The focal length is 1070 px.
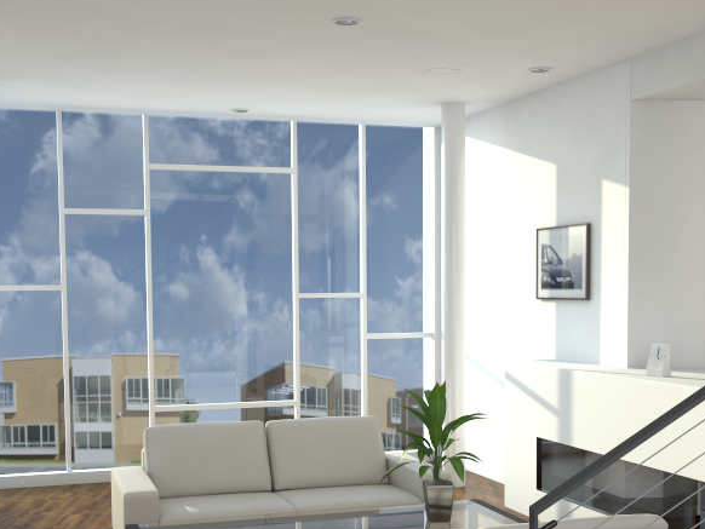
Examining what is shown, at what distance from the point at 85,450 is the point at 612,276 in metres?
3.60

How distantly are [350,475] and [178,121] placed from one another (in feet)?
9.44

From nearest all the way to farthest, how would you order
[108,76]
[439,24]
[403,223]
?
[439,24], [108,76], [403,223]

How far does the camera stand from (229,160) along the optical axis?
7.36m

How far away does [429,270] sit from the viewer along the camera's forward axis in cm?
781

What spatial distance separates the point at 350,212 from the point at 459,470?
3.58m

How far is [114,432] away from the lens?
7068 millimetres

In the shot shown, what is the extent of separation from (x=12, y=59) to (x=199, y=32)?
1147 millimetres

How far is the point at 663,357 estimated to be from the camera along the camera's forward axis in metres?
4.96

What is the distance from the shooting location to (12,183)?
22.7 feet

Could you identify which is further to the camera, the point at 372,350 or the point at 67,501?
the point at 372,350

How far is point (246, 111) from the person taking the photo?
703cm

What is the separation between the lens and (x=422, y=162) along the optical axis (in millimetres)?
7806

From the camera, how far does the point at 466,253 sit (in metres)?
7.35

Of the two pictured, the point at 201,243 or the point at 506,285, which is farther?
the point at 201,243

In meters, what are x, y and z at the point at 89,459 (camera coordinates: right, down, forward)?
(-1.74, 1.28, 7.01)

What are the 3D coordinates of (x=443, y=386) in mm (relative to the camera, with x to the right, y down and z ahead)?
(380, 508, 4435)

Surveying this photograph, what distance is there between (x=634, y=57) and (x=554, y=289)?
1388 mm

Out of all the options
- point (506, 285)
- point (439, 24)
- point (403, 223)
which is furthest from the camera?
point (403, 223)

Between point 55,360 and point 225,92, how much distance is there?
6.87 feet

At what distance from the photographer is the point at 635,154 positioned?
5.50 metres

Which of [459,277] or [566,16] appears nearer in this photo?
[566,16]

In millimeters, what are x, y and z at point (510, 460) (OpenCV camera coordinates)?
(899, 1114, 6023)
